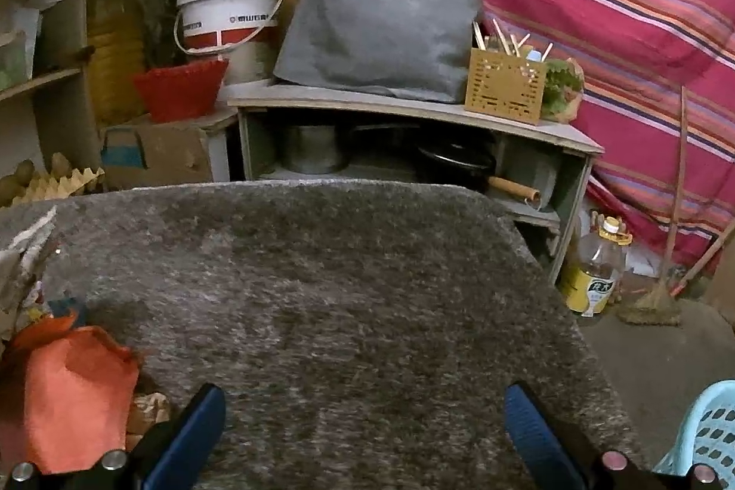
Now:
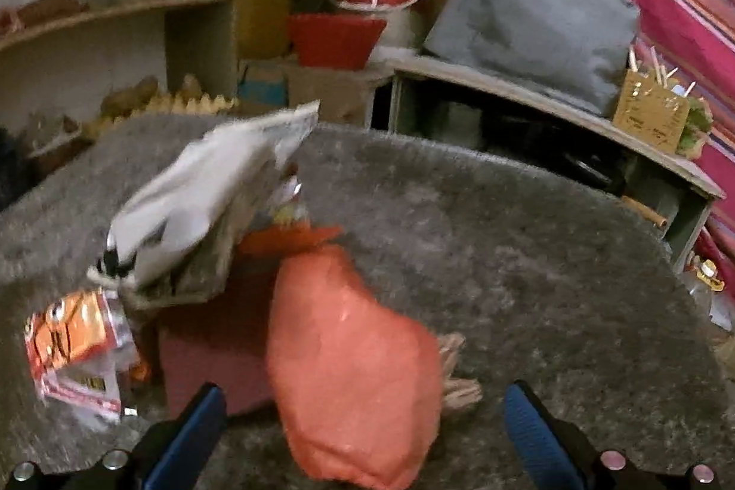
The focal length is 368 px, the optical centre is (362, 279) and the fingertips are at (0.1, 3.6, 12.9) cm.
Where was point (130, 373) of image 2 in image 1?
out of view
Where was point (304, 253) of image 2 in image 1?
[55, 340]
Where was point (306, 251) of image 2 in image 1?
[57, 338]
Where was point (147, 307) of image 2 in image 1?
out of view
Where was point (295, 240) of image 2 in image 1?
[46, 331]
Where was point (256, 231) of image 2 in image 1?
[23, 329]
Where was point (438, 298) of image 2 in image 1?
[200, 349]
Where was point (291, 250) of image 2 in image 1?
[45, 340]
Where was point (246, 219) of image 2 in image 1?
[7, 324]
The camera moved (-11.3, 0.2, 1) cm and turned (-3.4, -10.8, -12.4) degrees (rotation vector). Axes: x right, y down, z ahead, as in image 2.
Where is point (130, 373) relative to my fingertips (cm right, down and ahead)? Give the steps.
Match in image 1: out of view, so can't triangulate
Estimated depth ≈ 14.5 cm
Right of the camera ≈ -11.0 cm
Down from the camera ≈ 4.4 cm
From the fingertips = (right, down, depth) - fingertips = (-11.0, 4.4, 14.5) - (0.1, 3.6, 12.9) = (-11.1, 0.8, 1.6) cm
If I closed now, would that point be between the fingertips? no
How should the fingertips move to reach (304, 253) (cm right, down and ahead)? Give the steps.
Match in image 1: (55, 340)
Lens distortion: too large to triangulate
Estimated depth ≈ 15.8 cm
Right of the camera = (x - centre x) · depth / focal length = (304 - 362) · 15.8 / 368 = -2.5 cm
Down from the camera = (y - centre y) · depth / focal length = (253 - 279) · 15.8 / 368 = -1.1 cm
From the fingertips = (right, down, depth) - fingertips = (-2.5, -1.1, 15.8) - (0.1, 3.6, 12.9) = (-2.6, -4.7, 2.9) cm
If I closed now, would that point be between the fingertips? no
